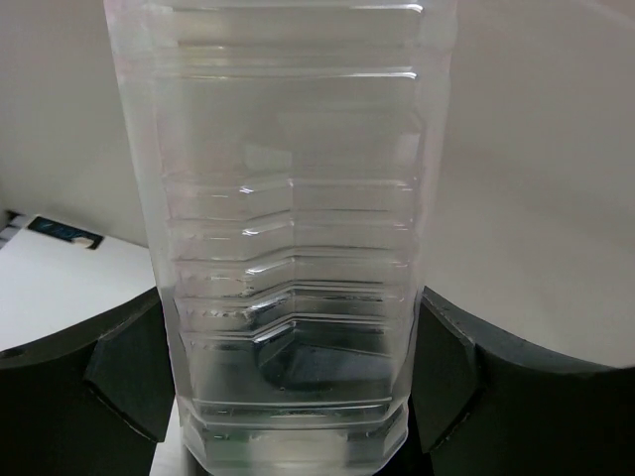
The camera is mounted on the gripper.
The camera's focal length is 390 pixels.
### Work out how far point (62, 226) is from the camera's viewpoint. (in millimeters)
About 614 mm.

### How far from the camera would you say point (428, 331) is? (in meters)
Looks like 0.112 m.

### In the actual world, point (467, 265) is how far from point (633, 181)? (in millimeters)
Around 228 mm, point to point.

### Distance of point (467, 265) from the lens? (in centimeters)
Looks like 60.1 cm.

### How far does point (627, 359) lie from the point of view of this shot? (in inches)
The camera is 27.1 in from point (627, 359).

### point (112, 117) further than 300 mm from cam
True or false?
True

